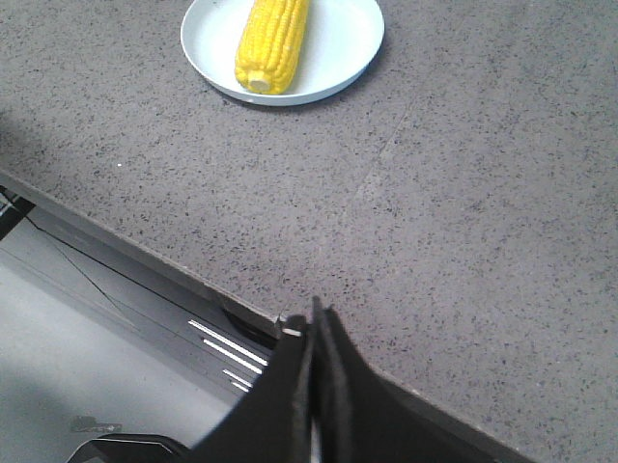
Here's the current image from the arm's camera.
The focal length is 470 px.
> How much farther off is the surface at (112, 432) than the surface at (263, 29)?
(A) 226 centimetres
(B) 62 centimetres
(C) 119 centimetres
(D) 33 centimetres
(B)
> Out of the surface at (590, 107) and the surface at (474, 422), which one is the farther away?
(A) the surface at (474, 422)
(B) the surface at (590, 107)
(B)
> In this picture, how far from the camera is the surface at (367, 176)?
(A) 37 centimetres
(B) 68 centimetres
(A)
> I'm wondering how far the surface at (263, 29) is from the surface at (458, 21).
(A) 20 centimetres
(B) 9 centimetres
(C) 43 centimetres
(A)
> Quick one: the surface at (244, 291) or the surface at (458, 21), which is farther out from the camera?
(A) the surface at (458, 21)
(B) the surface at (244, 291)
(A)
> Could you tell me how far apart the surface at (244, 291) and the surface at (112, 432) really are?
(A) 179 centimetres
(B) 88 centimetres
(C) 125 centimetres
(B)
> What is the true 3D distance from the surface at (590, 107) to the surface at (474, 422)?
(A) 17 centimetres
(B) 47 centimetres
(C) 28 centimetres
(C)
